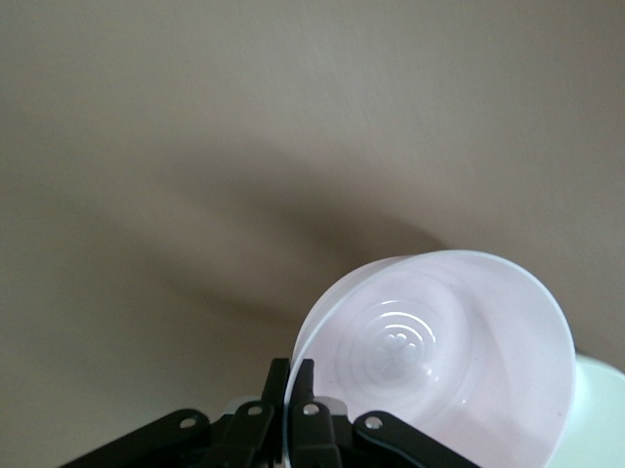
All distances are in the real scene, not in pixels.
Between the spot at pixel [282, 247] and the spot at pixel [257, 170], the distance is five centimetres.
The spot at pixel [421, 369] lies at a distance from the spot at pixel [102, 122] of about twenty-four centimetres.
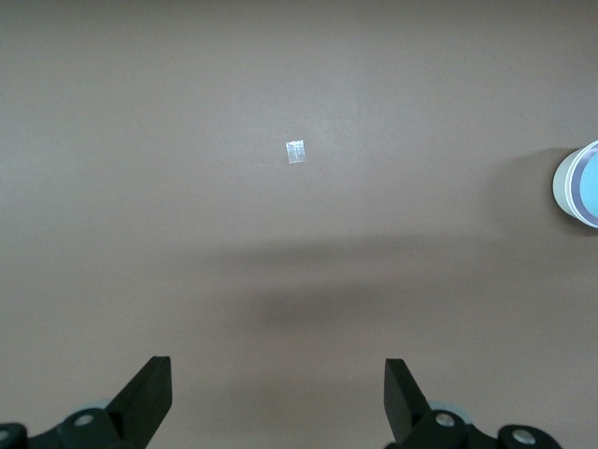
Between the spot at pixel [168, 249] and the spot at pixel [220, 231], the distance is eight centimetres.
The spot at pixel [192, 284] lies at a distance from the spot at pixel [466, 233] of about forty-two centimetres.
